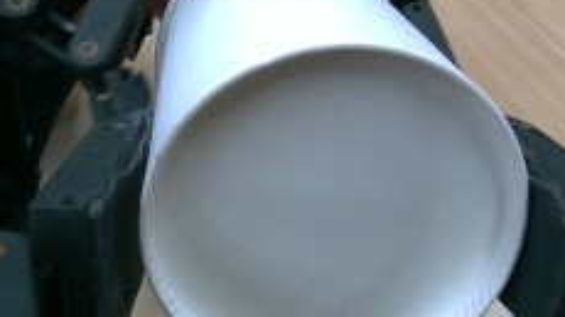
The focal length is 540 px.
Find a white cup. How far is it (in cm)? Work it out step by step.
Location: (335, 190)
Edge pixels: (153, 145), (524, 182)
Size in pixels = √((524 - 153)² + (182 - 145)²) = 373 px
Real size ≈ 5.3 cm
Depth = focal length × real size / size in pixels = 540 × 5.3 / 373 = 7.7 cm
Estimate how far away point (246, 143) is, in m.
0.074
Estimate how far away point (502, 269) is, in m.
0.079
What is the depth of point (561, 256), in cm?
7.1
